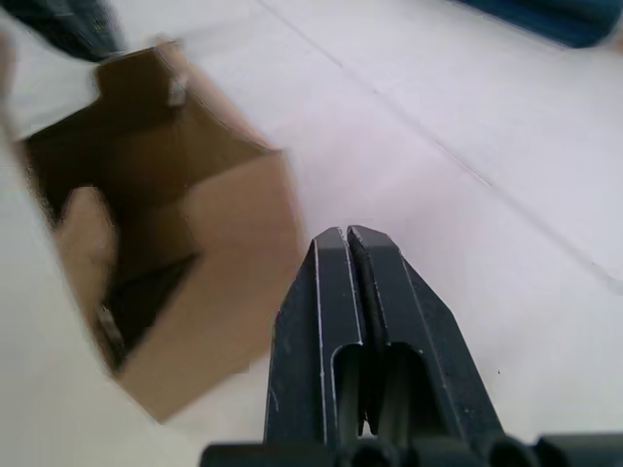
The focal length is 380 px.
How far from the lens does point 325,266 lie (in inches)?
2.88

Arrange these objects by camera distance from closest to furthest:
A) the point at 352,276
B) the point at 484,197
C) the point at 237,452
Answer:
the point at 237,452 → the point at 352,276 → the point at 484,197

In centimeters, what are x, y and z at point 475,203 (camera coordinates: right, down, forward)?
(10.3, -1.8, 23.8)

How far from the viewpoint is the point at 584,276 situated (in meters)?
0.207

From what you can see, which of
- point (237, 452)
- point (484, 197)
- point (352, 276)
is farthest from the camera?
point (484, 197)

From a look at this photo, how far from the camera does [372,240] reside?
79 millimetres

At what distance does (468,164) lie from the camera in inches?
10.27

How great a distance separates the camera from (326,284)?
6.9 cm

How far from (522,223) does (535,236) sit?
0.037ft

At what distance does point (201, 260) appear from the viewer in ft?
0.341

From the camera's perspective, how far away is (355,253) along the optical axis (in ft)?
0.260

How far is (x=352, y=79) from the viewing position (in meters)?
0.314

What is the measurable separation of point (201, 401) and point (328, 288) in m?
0.121

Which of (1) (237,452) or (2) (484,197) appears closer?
(1) (237,452)

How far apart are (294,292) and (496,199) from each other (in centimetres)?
21.2

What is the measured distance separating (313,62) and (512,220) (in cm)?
20.6

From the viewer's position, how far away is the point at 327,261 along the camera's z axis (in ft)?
0.246

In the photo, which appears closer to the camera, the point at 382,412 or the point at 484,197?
the point at 382,412

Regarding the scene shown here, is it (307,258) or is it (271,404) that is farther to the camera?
(307,258)

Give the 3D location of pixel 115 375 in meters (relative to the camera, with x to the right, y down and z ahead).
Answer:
(-0.058, 0.042, 0.111)

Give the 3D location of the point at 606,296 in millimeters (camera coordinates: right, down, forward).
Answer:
(158, 34, 201)

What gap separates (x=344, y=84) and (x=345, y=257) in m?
0.263
